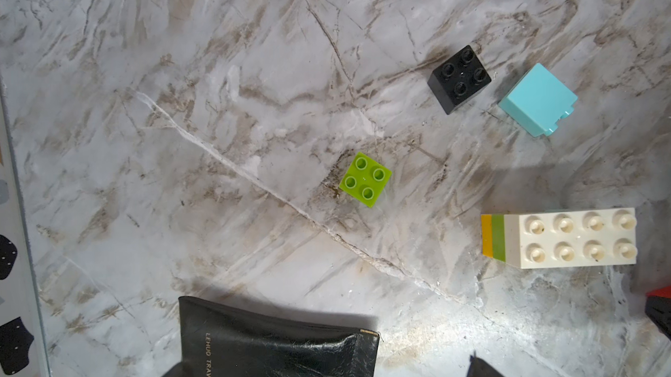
**If the black pouch and the white brick @ (573, 238) were packed into a tray keeping their left-to-right order from the photo, which end would the black pouch go in, left or right?**
left

**If I rotate the picture 270 degrees clockwise, is the gripper below or above the black pouch?**
above

**If the image were flipped top to bottom before planning, on which side, right or left, would the white brick @ (573, 238) appear?**
right

**In pixel coordinates where y counts downward from the top row, which of the white brick @ (573, 238) or the black pouch has the larger y value?**
the black pouch

